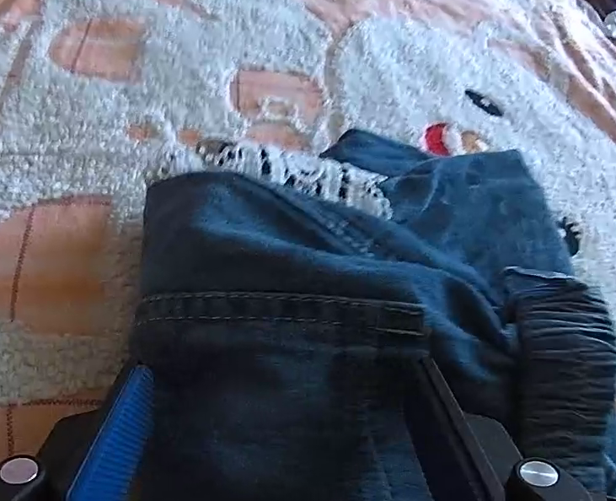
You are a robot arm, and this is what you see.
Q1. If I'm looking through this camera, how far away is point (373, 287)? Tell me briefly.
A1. 12.9 centimeters or so.

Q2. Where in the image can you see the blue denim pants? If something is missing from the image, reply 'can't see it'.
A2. (328, 383)

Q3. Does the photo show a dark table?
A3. no

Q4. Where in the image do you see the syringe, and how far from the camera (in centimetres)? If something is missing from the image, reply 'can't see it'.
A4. can't see it

